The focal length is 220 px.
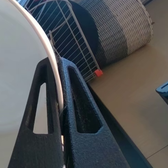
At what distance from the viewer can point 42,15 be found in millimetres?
867

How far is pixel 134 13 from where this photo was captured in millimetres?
961

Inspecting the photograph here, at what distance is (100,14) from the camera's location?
0.913m

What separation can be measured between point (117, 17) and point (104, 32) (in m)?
0.079

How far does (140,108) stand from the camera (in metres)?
0.882

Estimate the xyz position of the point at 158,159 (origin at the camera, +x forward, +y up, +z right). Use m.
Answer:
(0.754, -0.229, 0.221)

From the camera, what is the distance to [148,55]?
1.020m

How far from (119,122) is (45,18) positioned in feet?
1.615

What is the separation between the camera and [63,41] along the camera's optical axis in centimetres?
89.2

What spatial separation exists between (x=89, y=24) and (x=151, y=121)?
0.425 m

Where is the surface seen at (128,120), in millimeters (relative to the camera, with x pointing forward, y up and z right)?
(874, -131, 155)

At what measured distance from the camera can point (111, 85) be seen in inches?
39.53

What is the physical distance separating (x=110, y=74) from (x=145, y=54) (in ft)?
0.557

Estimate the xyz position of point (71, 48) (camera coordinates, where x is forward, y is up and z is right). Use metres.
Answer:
(0.910, 0.145, -0.053)

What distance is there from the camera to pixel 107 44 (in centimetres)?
95.1

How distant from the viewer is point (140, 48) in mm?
1071
